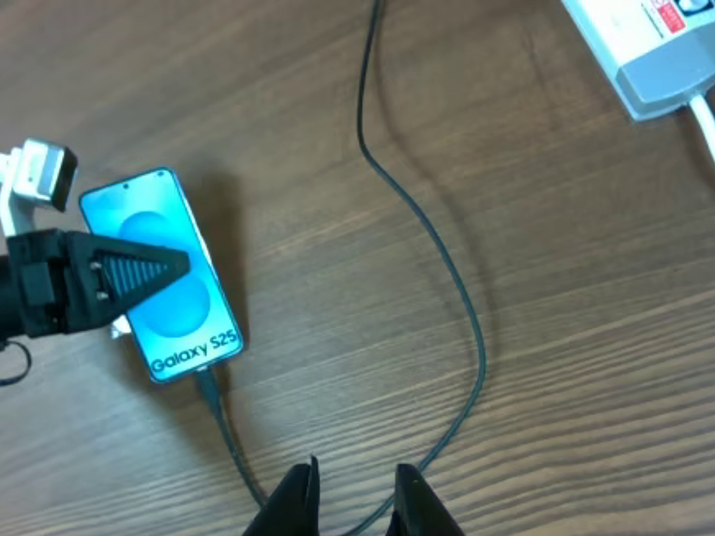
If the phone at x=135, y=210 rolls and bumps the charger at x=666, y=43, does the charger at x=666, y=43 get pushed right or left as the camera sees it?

right

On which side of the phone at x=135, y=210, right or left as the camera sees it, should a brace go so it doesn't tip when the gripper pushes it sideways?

left

